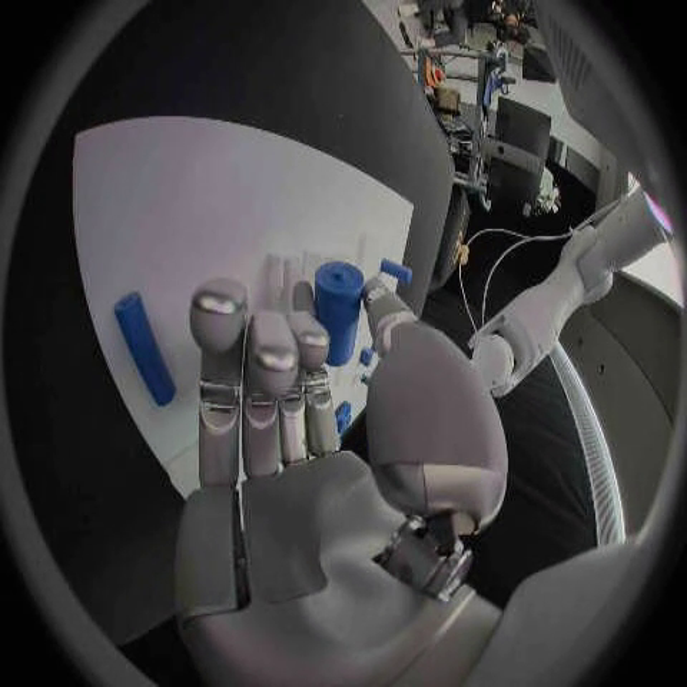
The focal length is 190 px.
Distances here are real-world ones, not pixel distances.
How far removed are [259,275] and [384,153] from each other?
0.192 meters

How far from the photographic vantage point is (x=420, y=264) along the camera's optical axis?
45.1cm

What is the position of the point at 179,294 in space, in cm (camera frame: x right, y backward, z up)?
(-9.0, -8.5, 2.2)

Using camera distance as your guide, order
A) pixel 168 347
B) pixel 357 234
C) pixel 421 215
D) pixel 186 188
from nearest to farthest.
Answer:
pixel 186 188, pixel 168 347, pixel 357 234, pixel 421 215

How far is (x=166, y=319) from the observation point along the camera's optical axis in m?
0.083

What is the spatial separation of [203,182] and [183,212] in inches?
0.65

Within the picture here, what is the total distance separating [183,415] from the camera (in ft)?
0.356

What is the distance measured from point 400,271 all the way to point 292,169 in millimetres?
162

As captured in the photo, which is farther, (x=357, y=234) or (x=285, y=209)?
(x=357, y=234)

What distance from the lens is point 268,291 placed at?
0.446 feet

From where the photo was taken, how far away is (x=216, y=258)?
9.6 centimetres

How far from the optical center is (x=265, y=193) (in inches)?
4.12

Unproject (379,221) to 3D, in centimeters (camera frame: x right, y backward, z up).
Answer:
(5.2, -22.4, 12.4)

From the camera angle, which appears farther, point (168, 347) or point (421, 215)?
point (421, 215)

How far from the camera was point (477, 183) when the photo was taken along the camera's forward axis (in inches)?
30.63

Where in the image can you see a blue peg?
[338,309]

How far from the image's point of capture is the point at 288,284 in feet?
0.487

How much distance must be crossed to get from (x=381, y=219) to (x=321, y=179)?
0.382ft
